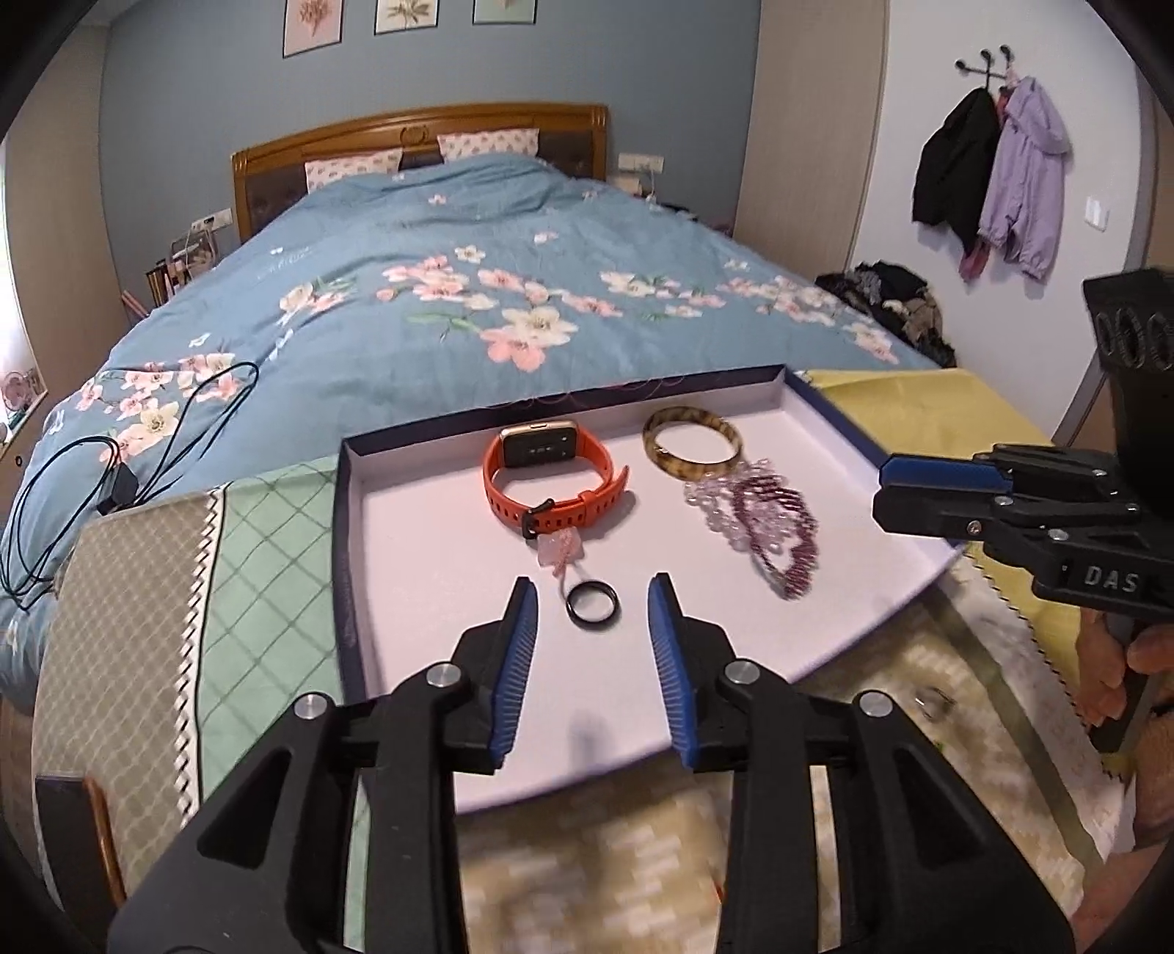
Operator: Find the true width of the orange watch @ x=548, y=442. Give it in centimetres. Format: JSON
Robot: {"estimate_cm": 6.7}
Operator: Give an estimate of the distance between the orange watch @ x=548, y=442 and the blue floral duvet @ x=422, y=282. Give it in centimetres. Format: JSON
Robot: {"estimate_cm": 47.1}
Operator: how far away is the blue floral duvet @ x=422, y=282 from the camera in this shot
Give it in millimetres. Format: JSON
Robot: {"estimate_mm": 571}
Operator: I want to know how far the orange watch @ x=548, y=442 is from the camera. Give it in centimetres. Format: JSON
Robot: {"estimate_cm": 23.9}
